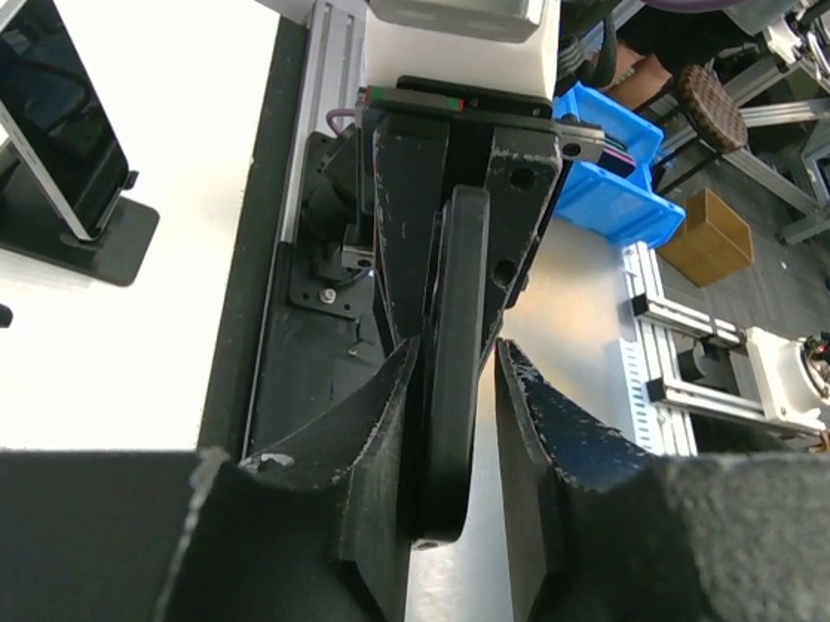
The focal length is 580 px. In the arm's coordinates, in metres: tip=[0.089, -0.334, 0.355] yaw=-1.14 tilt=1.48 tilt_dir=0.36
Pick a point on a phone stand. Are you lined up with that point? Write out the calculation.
Phone stand: at (24, 223)
Spot straight below the gripper: (147, 531)
Offset right in the image ≈ -0.134 m
Offset up in the image ≈ 0.184 m
Image right, in the arm's axes = (cos(yaw), sin(yaw)) = (cos(-1.14), sin(-1.14)) = (0.418, -0.909)
Image up, in the arm's axes = (-sin(yaw), cos(yaw)) = (0.909, 0.418)
Move = offset right × image right + offset up × image up = -0.134 × (0.418, -0.909) + 0.184 × (0.909, 0.418) = (0.111, 0.199) m
Target = tip + move = (0.089, -0.334) + (0.111, 0.199) = (0.200, -0.135) m
Distance to move = √(0.111² + 0.199²) = 0.228 m
Lined up (within 0.02 m)? 0.228 ≥ 0.02, so no
